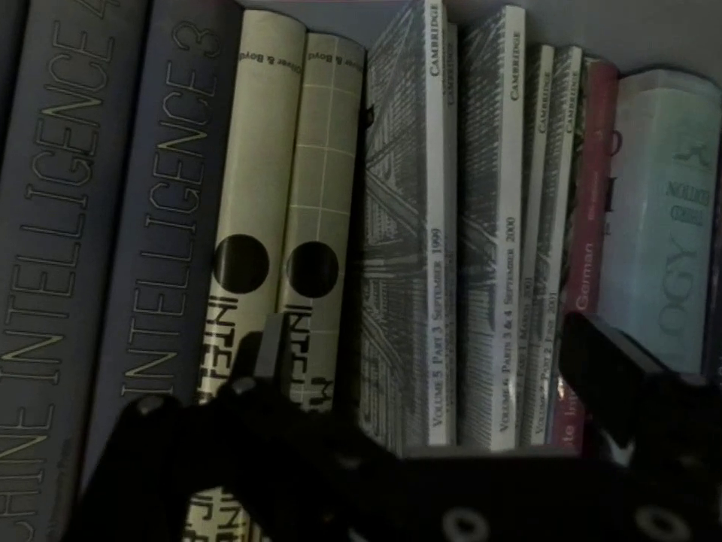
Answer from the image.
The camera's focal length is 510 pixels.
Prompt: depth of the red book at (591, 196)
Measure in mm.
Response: Around 203 mm

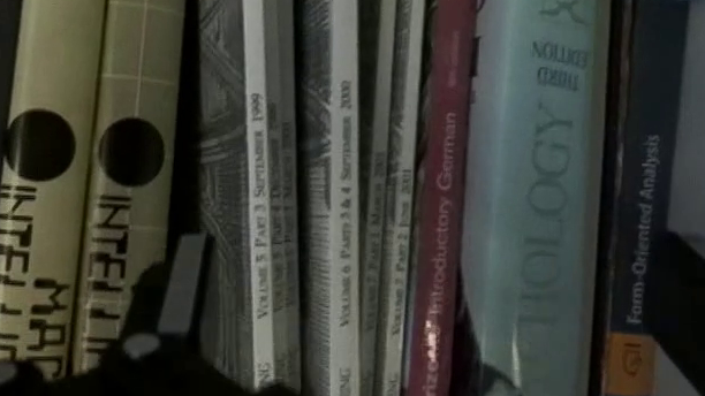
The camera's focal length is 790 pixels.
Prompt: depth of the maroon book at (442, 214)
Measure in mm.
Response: Around 262 mm

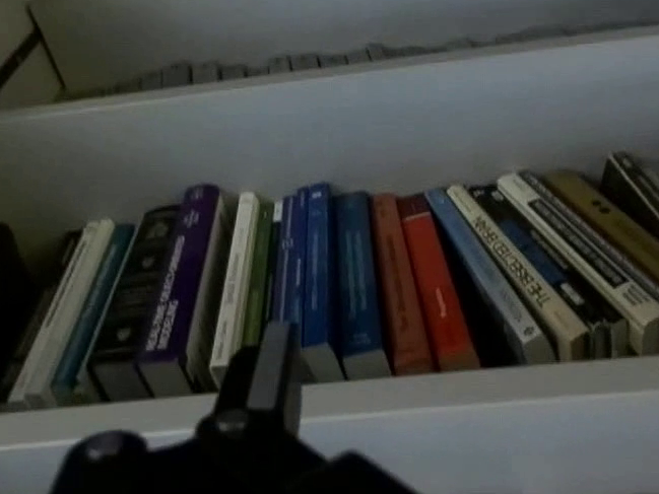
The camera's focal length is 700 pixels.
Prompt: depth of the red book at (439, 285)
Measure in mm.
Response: Around 624 mm

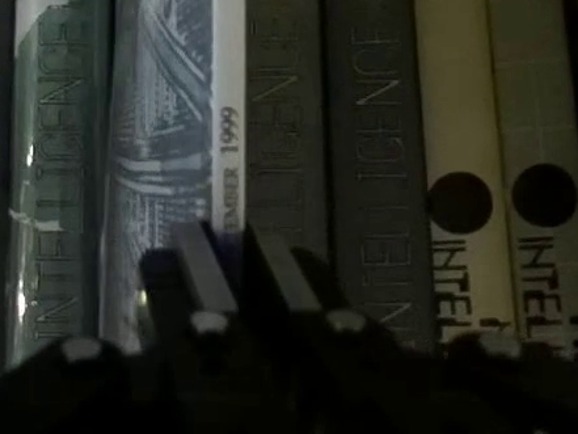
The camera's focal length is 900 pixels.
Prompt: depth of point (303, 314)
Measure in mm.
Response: Around 135 mm

